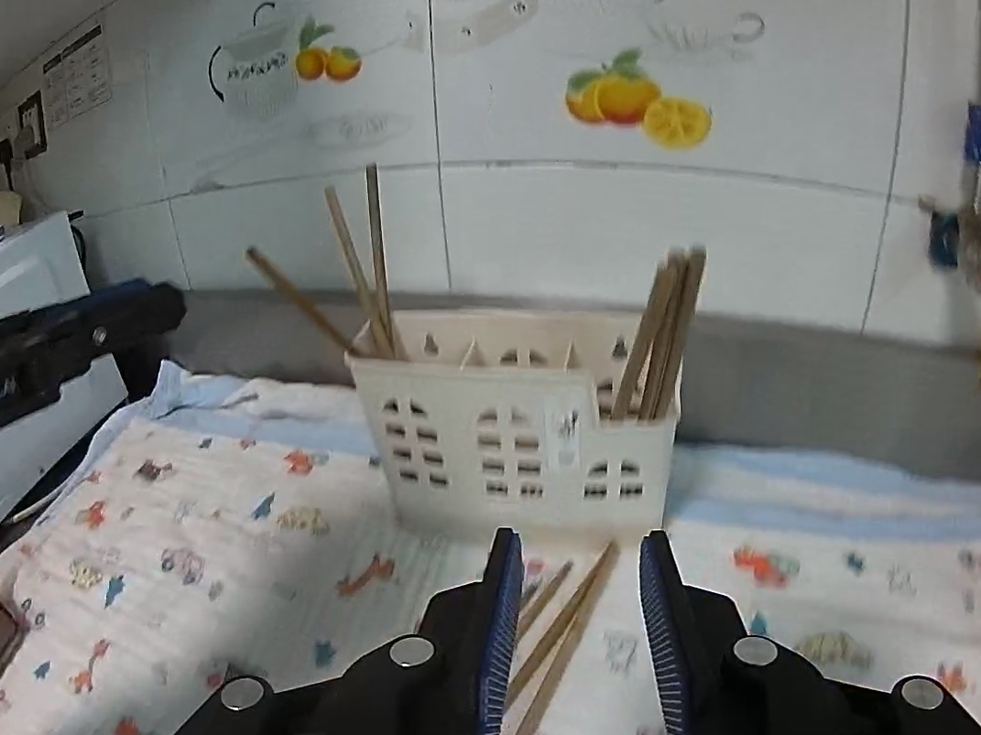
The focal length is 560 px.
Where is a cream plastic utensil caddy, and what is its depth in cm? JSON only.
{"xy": [492, 433], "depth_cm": 32.1}
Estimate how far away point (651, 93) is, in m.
0.334
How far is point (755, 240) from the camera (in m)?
0.377
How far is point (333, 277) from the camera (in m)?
0.468
